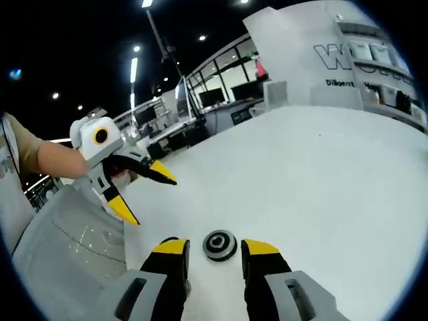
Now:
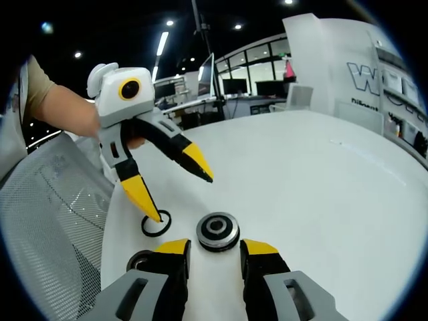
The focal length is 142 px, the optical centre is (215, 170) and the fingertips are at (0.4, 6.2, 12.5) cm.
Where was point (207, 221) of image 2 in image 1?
[210, 239]
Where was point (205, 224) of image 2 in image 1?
[209, 241]
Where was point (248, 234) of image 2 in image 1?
[247, 235]
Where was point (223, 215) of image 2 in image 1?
[221, 231]
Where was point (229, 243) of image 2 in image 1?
[230, 252]
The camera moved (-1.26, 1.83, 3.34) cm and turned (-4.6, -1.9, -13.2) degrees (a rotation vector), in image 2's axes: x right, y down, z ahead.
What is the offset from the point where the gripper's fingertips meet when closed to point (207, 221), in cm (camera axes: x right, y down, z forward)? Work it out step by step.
In image 1: (210, 239)
Lens distortion: small
With the camera's turn undone = (210, 239) rotated by (4.6, 1.9, 13.2) degrees = (201, 223)
Shift in x = 201 - 207 = -6 px, too small to triangulate
Depth ≈ 13.9 cm
Right of the camera ≈ -0.8 cm
Down from the camera ≈ 5.3 cm
From the fingertips = (right, down, depth) - fingertips = (-0.8, 5.3, 13.9) - (0.4, 6.2, 12.5) = (-1.2, -0.9, 1.4) cm
Between the fingers? maybe
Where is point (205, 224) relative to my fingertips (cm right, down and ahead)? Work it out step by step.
In image 1: (209, 241)
Lens distortion: small
With the camera's turn undone = (209, 241) rotated by (4.6, 1.9, 13.2) degrees = (200, 225)
Shift in x = 200 - 205 = -5 px, too small to triangulate
Depth ≈ 13.6 cm
Right of the camera ≈ -1.0 cm
Down from the camera ≈ 5.5 cm
From the fingertips = (right, down, depth) - fingertips = (-1.0, 5.5, 13.6) - (0.4, 6.2, 12.5) = (-1.4, -0.7, 1.1) cm
Between the fingers? maybe
